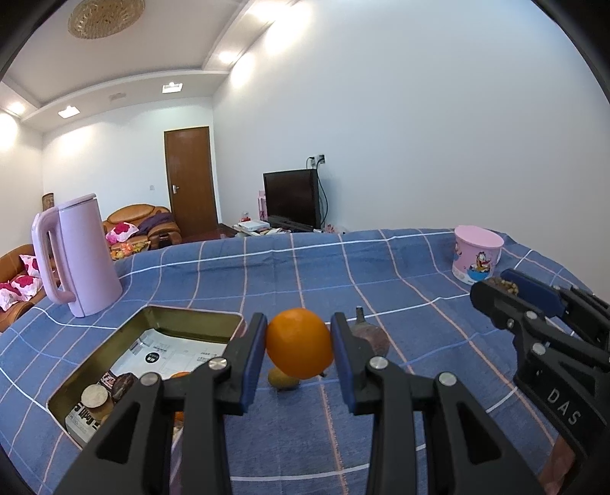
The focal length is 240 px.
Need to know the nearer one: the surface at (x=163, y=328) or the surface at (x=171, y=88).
surface at (x=163, y=328)
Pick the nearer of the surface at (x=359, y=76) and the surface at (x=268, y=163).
surface at (x=359, y=76)
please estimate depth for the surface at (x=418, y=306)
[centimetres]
29.0
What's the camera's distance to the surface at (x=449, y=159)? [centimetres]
87.5
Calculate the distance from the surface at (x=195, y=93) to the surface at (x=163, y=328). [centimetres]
460.9
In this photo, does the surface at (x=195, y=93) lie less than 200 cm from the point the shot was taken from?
nope
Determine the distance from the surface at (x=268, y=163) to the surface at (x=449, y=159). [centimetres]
185.9
